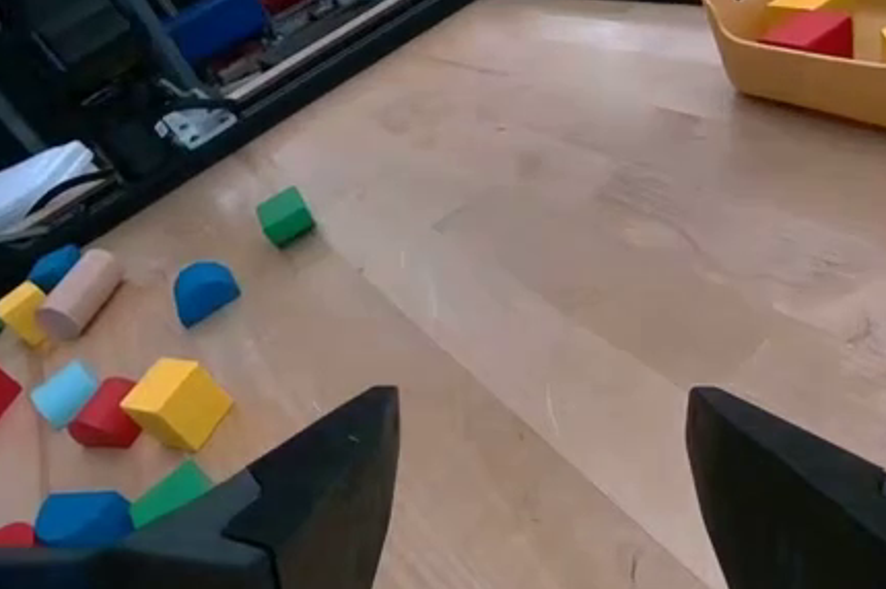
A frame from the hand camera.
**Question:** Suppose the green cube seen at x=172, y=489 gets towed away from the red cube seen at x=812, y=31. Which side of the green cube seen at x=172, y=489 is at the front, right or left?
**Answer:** Left.

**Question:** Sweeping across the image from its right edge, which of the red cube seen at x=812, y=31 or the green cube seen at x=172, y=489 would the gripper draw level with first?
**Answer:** The red cube.

